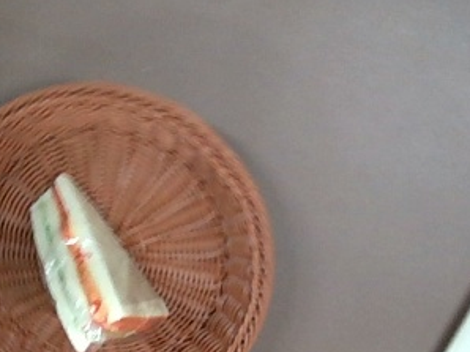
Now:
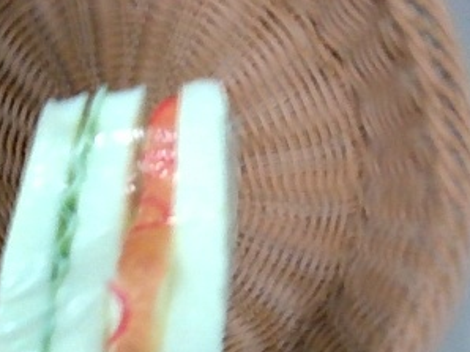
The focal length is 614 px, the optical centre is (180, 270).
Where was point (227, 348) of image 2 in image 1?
[188, 316]
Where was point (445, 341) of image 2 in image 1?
[296, 262]
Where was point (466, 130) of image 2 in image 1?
[234, 166]
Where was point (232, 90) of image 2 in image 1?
[130, 189]
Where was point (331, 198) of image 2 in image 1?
[201, 217]
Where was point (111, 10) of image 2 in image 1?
[55, 176]
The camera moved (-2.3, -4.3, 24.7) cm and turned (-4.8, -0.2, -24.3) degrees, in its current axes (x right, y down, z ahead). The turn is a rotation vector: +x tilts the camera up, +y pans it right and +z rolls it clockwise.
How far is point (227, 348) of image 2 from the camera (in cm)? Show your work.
Match in image 1: (188, 316)
Lens distortion: small
Without the rotation = (188, 316) rotated by (4.8, 0.2, 24.3) degrees = (181, 266)
Shift in y = 266 − 348 = -82 px
Pixels from centre = 266 − 270 = -4 px
Depth = (focal length × move down − pixels from centre × move ahead) ÷ shift = (614 × (-4.3) − (-4) × 24.7) ÷ (-82) = (-2640.2 − (-98.8)) ÷ (-82) = -2541.4 ÷ (-82) = 31.0 cm
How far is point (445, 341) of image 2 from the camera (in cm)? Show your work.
Match in image 1: (296, 262)
Lens distortion: small
Without the rotation = (296, 262) rotated by (4.8, 0.2, 24.3) degrees = (302, 261)
Shift in x = 302 − 445 = -143 px
Pixels from centre = 302 − 180 = 122 px
Depth = (focal length × move right − pixels from centre × move ahead) ÷ shift = (614 × (-2.3) − 122 × 24.7) ÷ (-143) = (-1412.2 − 3013.4) ÷ (-143) = -4425.6 ÷ (-143) = 30.9 cm
